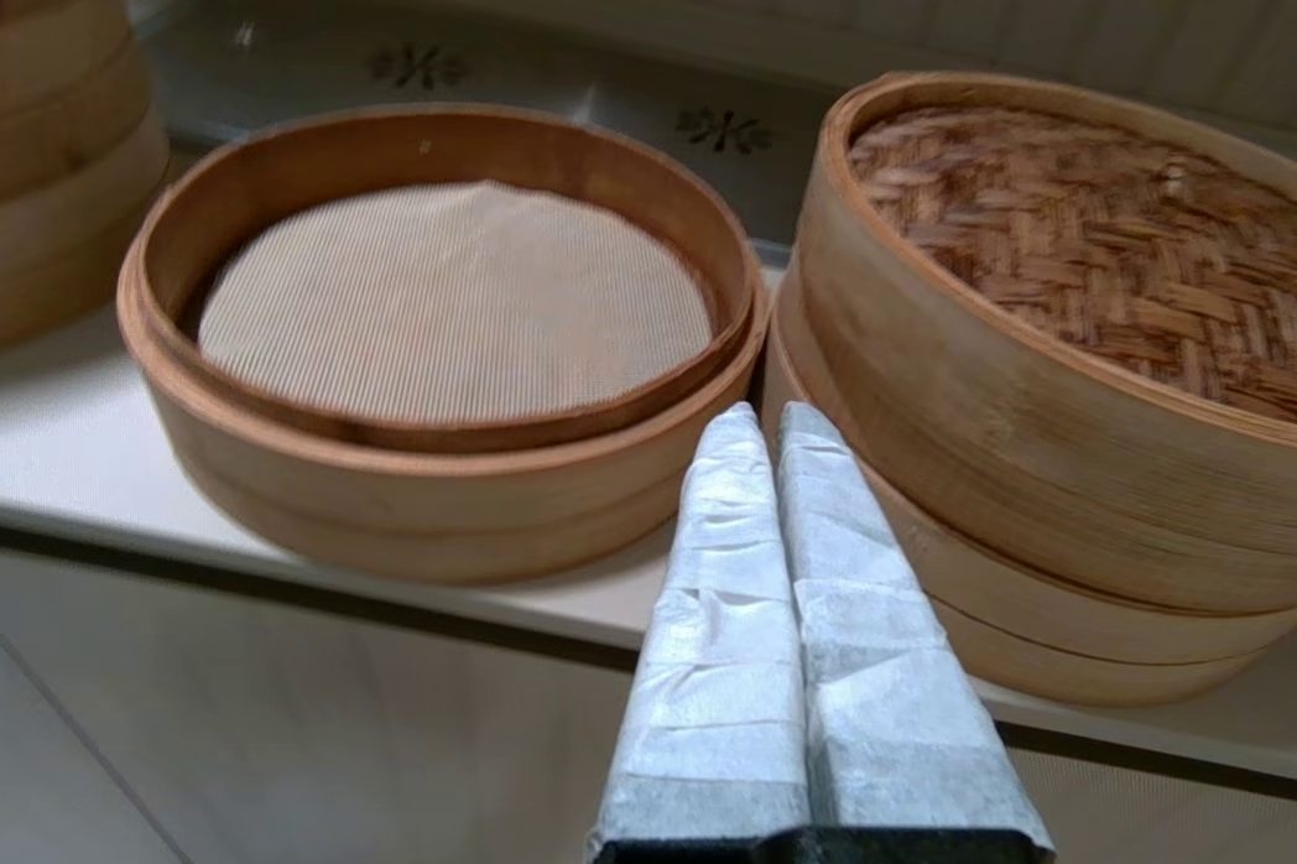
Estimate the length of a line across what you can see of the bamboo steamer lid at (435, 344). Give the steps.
Physical size ≈ 23.7 cm
Edges: (128, 344), (761, 344)
Size in the image = 761 - 128 = 633 px
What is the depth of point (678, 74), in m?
0.69
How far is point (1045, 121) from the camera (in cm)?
37.6
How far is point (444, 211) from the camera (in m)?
0.43
